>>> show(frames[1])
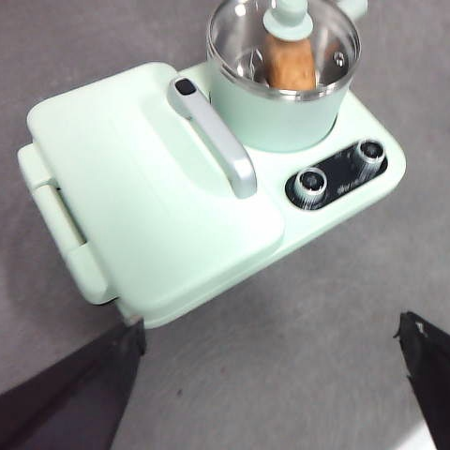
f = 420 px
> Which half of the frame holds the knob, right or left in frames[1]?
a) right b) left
a
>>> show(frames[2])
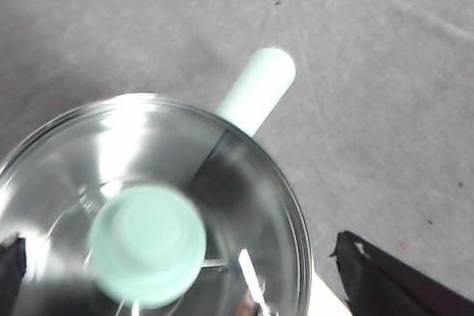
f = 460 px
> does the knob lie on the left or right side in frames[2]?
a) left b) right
a
